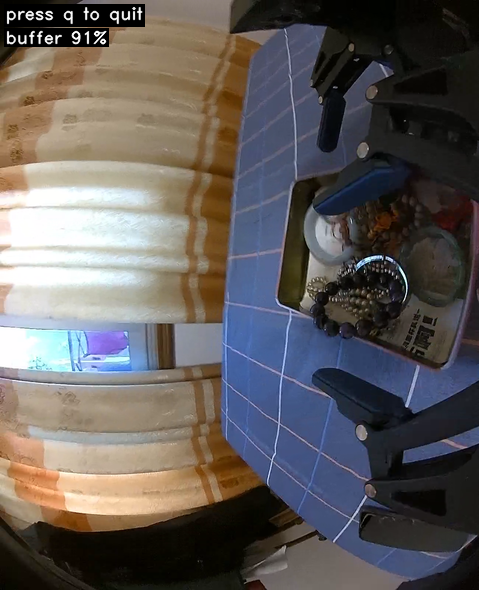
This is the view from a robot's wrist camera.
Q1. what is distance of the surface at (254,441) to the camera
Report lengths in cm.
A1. 36.7 cm.

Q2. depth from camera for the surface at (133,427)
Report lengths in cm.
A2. 55.7 cm.

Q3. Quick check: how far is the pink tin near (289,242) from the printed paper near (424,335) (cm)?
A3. 17.3 cm.

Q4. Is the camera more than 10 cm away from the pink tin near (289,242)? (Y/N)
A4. Y.

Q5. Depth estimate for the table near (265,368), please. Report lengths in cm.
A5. 34.5 cm.

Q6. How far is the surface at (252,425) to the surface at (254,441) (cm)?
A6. 3.5 cm.

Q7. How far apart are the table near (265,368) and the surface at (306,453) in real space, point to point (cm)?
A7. 15.0 cm.

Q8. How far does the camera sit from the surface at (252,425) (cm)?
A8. 37.6 cm.

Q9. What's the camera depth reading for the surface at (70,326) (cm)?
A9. 66.2 cm.

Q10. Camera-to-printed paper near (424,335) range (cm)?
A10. 14.8 cm.

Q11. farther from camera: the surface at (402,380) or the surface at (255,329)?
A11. The surface at (255,329).

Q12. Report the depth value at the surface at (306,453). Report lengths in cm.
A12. 25.5 cm.

